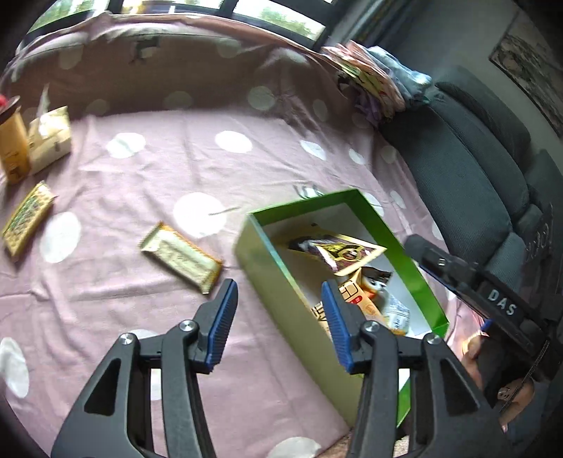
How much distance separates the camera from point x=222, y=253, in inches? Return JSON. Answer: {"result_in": 9.7}
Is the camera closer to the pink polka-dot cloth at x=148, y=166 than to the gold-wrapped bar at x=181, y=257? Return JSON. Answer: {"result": false}
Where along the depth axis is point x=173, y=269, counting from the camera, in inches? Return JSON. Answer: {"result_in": 8.1}
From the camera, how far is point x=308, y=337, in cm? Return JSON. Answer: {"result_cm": 18.0}
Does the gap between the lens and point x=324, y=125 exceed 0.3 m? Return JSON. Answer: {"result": true}
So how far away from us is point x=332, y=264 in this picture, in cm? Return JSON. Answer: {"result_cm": 21.7}
